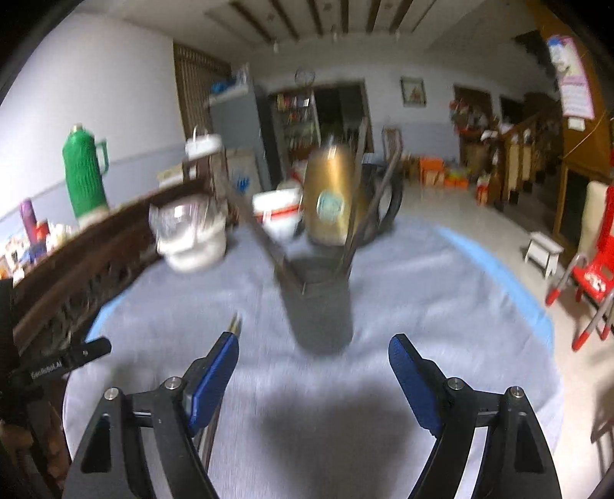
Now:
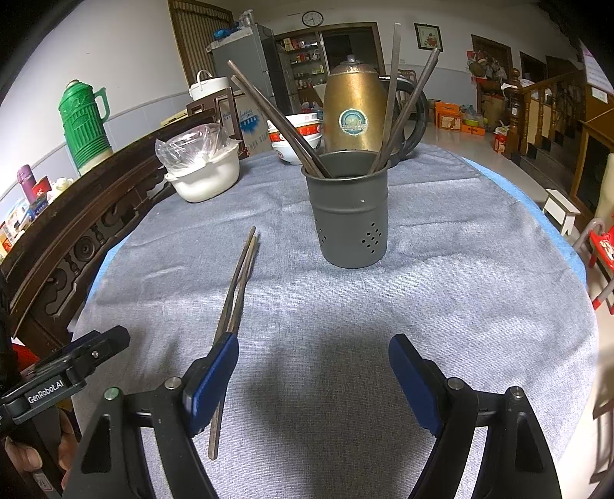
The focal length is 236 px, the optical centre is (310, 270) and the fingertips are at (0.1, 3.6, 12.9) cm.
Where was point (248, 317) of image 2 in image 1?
[229, 395]
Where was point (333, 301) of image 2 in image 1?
[301, 389]
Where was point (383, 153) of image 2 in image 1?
[346, 253]
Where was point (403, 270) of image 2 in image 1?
[364, 361]
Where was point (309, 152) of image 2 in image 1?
[281, 257]
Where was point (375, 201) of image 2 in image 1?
[337, 301]
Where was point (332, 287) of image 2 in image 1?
[301, 376]
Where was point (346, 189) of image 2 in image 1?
[311, 292]
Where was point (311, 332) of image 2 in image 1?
[282, 413]
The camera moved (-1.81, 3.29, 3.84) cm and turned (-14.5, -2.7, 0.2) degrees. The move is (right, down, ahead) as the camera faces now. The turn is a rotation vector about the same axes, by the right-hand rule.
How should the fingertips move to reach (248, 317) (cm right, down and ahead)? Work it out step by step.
Match in image 1: (229, 395)
Lens distortion: too large to triangulate
Depth: about 21.5 cm
Right of the camera: about -5.9 cm
Down from the camera: about 4.4 cm
From the fingertips = (right, down, depth) - fingertips = (-5.9, 4.4, 21.5) - (0.1, 3.6, 12.9) = (-6.0, 0.8, 8.6) cm
Between the fingers? no
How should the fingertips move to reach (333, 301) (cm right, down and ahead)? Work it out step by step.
Match in image 1: (301, 389)
Lens distortion: small
Without the rotation = (301, 389) rotated by (14.5, 2.7, -0.2) degrees = (313, 321)
Parallax in x = 313 - 333 = -20 px
Pixels from centre = 313 - 310 = 3 px
Depth = (focal length * move right - pixels from centre * move ahead) / parallax = (236 * (-1.81) - 3 * 3.84) / (-20) = (-427.16 - 11.52) / (-20) = -438.68 / (-20) = 21.9 cm
Right of the camera = (x - centre x) * depth / focal length = (333 - 310) * 21.9 / 236 = 2.1 cm
Down from the camera = (y - centre y) * depth / focal length = (301 - 270) * 21.9 / 236 = 2.9 cm
From the fingertips = (right, down, depth) - fingertips = (2.1, 2.9, 21.9) - (0.1, 3.6, 12.9) = (2.0, -0.7, 9.0) cm
Between the fingers? no
